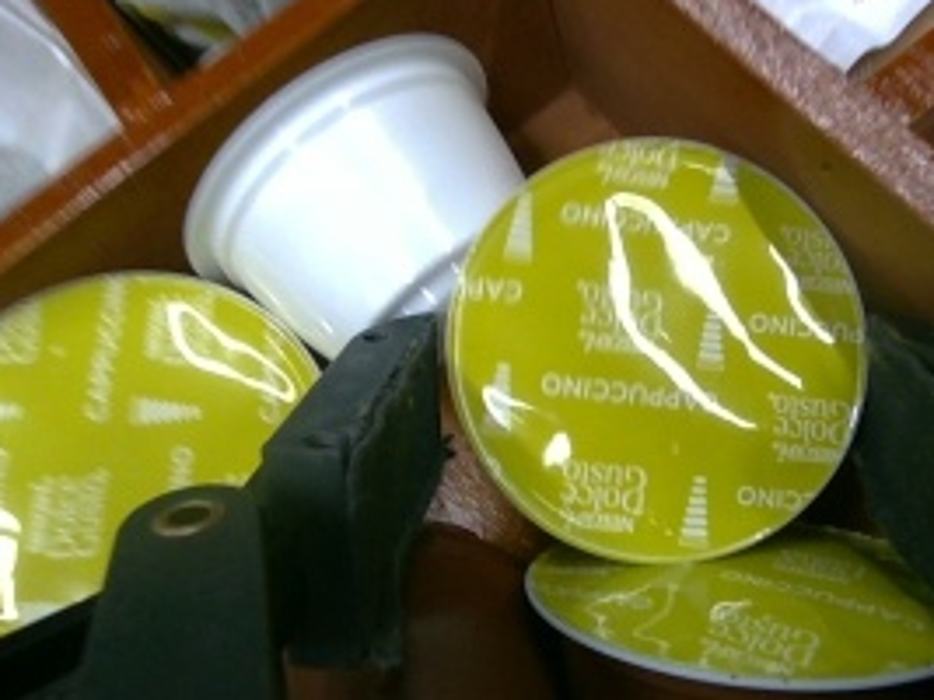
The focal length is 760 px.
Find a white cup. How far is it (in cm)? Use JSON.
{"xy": [362, 176], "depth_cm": 9.9}
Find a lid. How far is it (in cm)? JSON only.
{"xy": [113, 393], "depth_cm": 10.2}
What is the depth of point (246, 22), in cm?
11.2
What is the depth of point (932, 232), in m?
0.082
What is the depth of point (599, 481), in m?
0.092
